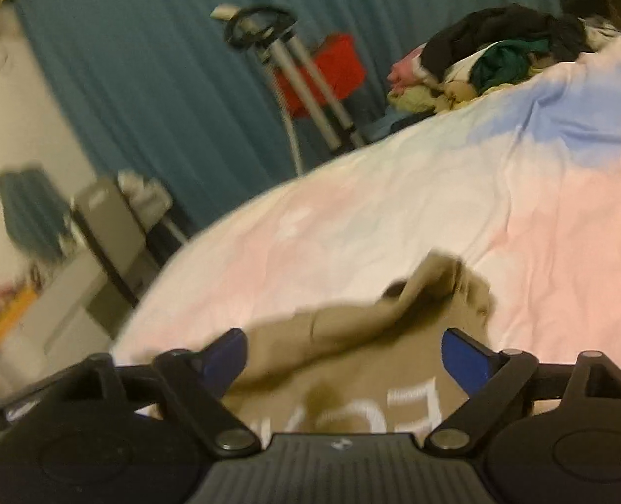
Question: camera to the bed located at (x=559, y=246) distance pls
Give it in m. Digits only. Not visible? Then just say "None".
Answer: 0.230

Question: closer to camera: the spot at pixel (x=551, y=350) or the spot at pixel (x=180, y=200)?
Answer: spot at pixel (x=551, y=350)

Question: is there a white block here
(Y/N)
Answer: N.

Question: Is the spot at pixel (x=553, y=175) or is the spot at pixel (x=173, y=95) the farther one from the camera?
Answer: spot at pixel (x=173, y=95)

